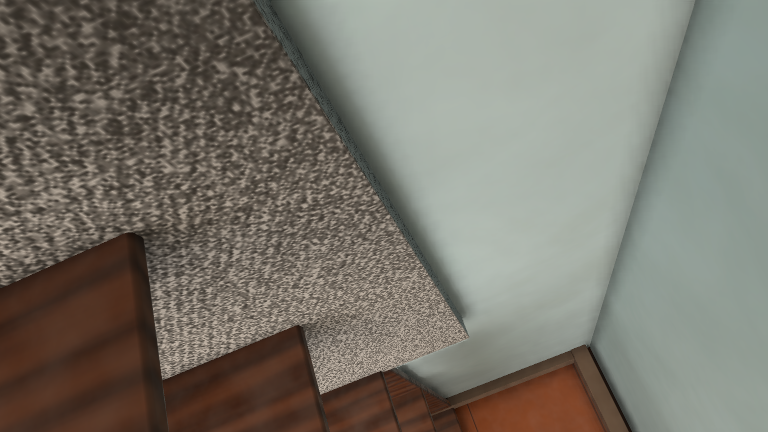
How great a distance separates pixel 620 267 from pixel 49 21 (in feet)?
3.45

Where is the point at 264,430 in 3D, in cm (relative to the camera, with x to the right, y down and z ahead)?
(-14.5, 26.0, 69.0)

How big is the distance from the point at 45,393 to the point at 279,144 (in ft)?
0.80

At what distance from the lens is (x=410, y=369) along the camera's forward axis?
1.36 m

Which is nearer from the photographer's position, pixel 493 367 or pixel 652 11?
pixel 652 11

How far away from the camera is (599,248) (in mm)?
1010

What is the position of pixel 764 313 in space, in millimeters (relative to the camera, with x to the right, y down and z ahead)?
(407, 104, 607)

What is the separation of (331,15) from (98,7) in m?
0.15

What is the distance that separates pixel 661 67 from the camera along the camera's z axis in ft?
1.85

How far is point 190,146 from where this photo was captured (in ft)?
1.25

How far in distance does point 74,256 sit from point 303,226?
18.6 cm

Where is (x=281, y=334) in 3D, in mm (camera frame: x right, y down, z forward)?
(-132, 153, 734)

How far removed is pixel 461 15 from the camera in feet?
1.38

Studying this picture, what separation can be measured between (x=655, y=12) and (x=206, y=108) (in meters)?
0.38

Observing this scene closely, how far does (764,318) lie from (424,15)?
50.1 cm

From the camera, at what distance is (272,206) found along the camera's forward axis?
475 millimetres

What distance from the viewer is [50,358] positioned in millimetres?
414

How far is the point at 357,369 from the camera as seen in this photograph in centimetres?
102.3

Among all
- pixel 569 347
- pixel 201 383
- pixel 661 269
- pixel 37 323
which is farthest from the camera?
pixel 569 347

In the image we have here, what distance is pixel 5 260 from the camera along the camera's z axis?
424 millimetres

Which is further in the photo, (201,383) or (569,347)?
(569,347)

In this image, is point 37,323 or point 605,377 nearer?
point 37,323

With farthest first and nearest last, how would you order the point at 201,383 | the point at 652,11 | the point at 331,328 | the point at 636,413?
1. the point at 636,413
2. the point at 331,328
3. the point at 201,383
4. the point at 652,11
